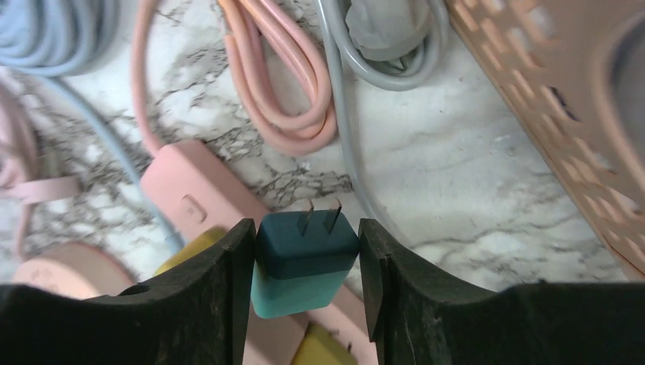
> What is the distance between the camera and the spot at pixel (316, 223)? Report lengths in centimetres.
13.4cm.
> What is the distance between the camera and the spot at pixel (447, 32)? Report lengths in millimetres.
148mm.
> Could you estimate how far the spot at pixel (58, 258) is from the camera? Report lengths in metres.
0.253m.
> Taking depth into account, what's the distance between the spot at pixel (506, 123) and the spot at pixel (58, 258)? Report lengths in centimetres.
32.3cm.
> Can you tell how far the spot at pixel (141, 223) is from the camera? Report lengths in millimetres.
252mm.
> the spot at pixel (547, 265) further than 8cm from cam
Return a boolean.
True
